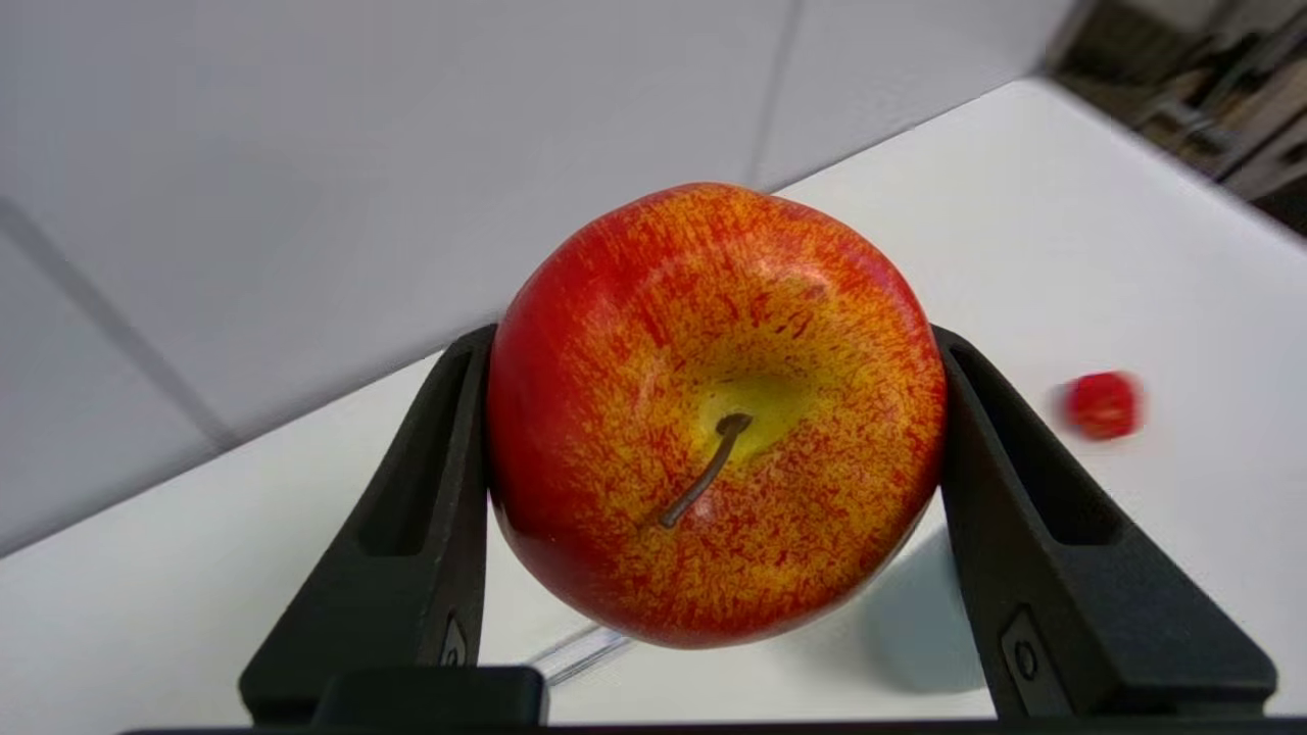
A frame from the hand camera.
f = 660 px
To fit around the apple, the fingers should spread 66mm.
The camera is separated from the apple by 90mm.
